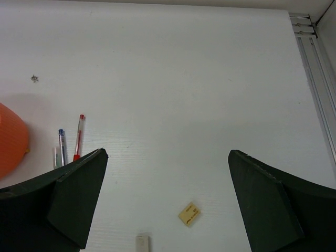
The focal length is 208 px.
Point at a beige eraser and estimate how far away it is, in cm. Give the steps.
Pixel: (189, 214)
Endpoints: (182, 221), (196, 206)
Size in pixels = √((196 - 182)² + (221 - 206)²) = 21 px
Actual size ≈ 3.3 cm
Distance = focal length × actual size / size in pixels = 208 × 3.3 / 21 = 32.7 cm
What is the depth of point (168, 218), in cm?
34.3
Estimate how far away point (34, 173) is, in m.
0.370
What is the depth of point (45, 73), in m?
0.460
